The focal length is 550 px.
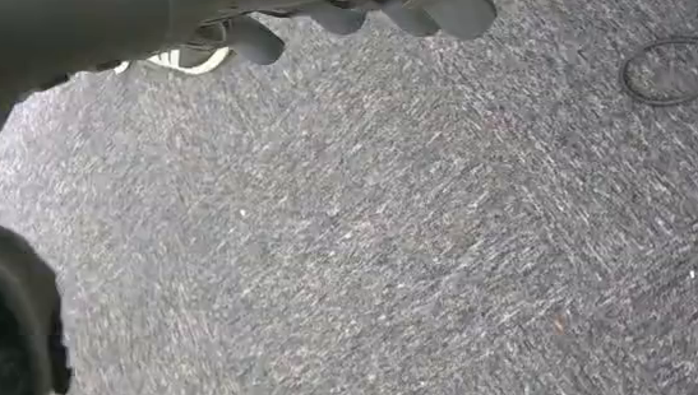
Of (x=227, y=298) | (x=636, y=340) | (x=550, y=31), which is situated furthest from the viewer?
(x=227, y=298)

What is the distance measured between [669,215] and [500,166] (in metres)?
0.167

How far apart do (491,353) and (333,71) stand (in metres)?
0.412

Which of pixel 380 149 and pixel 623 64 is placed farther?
pixel 380 149

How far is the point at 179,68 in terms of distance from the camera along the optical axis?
91.2 centimetres

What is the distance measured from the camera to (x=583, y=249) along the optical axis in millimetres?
512

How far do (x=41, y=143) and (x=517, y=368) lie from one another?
1022 mm

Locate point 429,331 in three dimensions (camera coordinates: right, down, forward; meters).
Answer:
(0.086, 0.143, 0.576)

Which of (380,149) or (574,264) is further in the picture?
(380,149)

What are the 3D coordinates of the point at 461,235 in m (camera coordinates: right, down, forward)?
(0.120, 0.041, 0.583)

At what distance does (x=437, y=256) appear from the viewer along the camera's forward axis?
59.2 cm

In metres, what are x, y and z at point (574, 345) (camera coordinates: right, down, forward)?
(0.208, 0.137, 0.494)

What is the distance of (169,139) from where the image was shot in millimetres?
891

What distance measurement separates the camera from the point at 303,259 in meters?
0.687

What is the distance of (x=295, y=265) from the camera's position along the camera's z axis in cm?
69.2

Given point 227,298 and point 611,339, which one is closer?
point 611,339

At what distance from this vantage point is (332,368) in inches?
24.80

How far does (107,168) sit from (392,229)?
0.584 m

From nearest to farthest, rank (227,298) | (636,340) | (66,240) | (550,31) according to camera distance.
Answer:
(636,340) < (550,31) < (227,298) < (66,240)

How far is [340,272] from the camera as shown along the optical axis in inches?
25.77

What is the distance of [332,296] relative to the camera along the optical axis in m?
0.653

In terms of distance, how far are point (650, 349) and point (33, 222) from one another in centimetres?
104.8

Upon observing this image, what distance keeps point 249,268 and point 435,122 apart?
1.021ft
